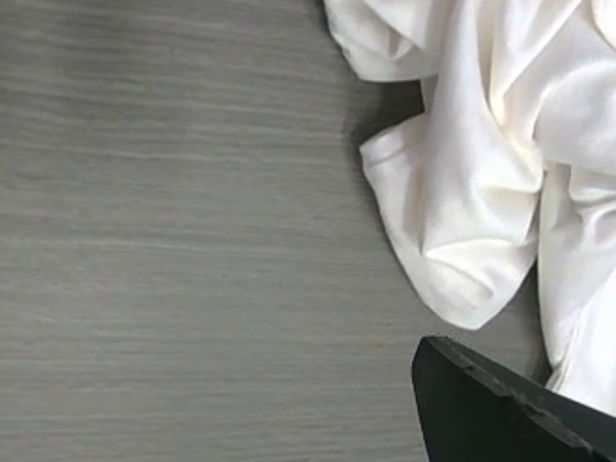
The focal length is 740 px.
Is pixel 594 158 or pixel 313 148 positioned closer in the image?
pixel 594 158

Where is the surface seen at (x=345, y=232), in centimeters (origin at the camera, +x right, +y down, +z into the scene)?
(1.6, 0.1, 32.7)

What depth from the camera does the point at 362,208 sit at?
0.327 meters

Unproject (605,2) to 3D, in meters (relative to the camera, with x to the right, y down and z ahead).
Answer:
(0.099, -0.077, 0.263)

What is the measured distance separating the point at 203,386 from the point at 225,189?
89mm

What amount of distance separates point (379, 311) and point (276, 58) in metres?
0.127

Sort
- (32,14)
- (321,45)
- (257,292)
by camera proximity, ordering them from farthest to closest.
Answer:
(257,292) > (321,45) > (32,14)

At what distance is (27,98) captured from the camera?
0.255 metres

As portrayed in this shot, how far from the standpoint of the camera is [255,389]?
33.2 centimetres

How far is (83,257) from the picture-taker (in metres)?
0.280

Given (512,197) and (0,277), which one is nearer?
(0,277)

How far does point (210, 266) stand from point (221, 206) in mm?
26

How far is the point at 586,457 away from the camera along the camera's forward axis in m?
0.088

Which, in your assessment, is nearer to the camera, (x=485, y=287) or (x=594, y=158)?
(x=594, y=158)

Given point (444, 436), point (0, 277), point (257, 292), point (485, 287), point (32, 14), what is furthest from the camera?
point (485, 287)

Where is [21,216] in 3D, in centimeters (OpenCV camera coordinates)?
(-10.8, -0.6, 26.6)

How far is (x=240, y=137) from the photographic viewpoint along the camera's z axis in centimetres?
29.4

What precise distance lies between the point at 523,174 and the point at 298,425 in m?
0.151

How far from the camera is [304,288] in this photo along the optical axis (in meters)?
0.327

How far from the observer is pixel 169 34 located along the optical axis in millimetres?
270

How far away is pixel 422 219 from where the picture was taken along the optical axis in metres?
0.307

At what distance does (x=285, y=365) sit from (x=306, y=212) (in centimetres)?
7.2

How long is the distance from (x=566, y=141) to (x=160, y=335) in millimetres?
175
